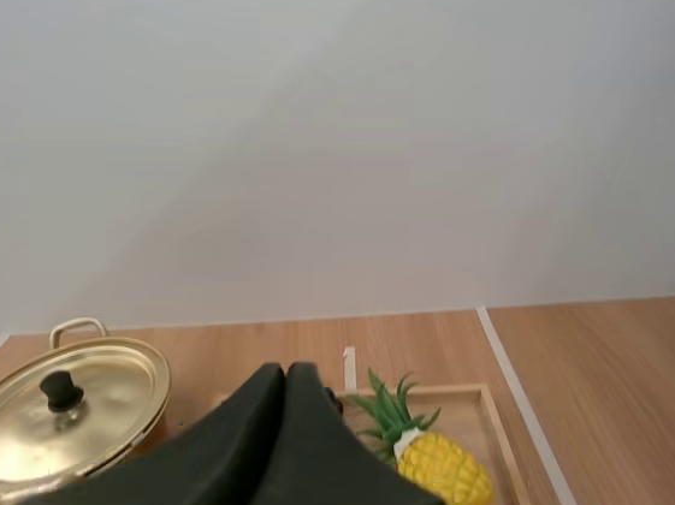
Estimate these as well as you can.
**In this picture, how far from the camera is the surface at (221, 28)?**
43.2cm.

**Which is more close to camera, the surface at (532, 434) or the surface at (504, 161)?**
The surface at (532, 434).

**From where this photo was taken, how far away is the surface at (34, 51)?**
44.1cm.

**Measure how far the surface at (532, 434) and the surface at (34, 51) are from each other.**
58.2cm.

